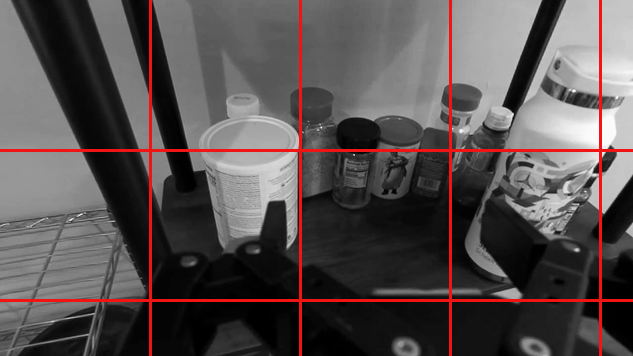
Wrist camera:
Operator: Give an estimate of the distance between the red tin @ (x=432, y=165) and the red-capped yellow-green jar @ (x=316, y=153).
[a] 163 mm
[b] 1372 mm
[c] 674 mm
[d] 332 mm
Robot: a
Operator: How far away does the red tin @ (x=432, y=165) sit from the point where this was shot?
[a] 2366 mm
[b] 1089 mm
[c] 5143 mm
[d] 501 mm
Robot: d
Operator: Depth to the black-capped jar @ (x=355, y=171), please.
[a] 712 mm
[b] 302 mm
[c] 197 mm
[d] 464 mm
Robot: d
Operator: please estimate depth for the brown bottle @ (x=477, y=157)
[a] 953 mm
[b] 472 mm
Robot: b
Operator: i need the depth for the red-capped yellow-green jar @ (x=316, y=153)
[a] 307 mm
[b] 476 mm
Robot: b
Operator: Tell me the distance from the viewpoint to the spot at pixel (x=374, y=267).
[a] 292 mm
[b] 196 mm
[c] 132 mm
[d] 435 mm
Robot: d
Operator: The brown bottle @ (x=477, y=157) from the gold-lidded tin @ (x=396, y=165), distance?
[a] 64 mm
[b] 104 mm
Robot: b
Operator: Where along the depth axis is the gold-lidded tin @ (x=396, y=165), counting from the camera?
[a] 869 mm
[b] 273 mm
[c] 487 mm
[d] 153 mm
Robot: c
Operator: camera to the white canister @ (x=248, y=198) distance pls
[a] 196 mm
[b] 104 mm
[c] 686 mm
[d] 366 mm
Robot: d
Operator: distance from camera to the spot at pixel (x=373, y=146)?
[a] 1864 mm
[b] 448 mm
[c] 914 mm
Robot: b
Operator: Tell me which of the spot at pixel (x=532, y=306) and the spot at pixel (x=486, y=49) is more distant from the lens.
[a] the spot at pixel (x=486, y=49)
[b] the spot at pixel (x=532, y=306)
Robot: a
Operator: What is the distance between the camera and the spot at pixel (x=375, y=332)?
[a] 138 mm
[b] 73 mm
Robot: b
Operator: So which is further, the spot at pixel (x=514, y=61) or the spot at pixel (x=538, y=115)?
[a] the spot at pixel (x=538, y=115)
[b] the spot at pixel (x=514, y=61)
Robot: b
